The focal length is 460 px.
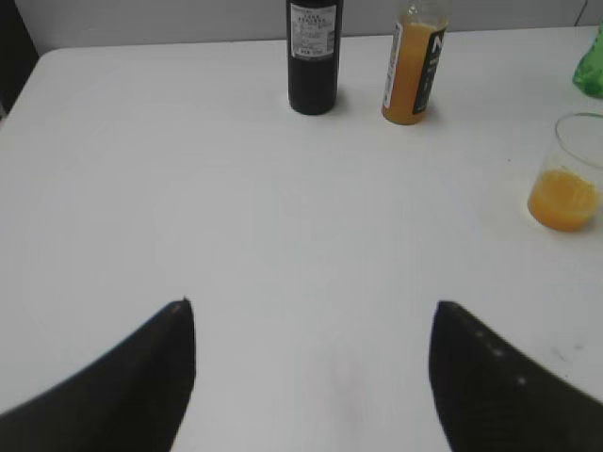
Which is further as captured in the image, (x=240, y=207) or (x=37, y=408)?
(x=240, y=207)

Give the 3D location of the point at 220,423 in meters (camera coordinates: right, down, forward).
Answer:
(-0.058, 0.144, 0.319)

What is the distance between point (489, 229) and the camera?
1.438 ft

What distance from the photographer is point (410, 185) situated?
47.9 centimetres

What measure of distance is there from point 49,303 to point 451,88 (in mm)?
512

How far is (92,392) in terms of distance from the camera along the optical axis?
0.249 feet

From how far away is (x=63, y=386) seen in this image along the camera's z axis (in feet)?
0.257

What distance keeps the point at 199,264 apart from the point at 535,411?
361 mm

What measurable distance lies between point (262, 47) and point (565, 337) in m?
0.522

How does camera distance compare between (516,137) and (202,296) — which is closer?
(202,296)

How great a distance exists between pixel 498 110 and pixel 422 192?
0.185m

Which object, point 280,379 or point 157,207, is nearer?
point 280,379

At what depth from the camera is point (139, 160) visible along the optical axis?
50.0 cm

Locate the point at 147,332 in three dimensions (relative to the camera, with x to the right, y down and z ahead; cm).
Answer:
(-3.3, 2.5, 9.7)

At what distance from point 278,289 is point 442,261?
0.148m

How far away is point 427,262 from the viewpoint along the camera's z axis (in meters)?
0.412

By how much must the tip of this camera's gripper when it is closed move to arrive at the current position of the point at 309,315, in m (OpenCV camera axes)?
(0.002, 0.051, 0.255)

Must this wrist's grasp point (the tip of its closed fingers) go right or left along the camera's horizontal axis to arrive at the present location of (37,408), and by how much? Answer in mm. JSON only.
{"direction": "left", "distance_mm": 43}

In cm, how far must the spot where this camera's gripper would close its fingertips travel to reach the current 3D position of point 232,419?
23.5

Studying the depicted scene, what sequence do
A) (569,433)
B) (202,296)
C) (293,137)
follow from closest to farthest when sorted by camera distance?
(569,433) → (202,296) → (293,137)

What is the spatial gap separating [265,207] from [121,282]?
14.7 cm

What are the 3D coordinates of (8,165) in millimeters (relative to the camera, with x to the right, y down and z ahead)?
(-311, -50, 492)

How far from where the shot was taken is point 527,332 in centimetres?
36.6

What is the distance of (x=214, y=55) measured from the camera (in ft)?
2.130

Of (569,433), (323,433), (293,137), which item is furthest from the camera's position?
(293,137)

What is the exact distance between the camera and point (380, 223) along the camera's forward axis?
0.442 m

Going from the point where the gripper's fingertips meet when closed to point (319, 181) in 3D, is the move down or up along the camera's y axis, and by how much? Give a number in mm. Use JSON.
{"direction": "up", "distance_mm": 66}
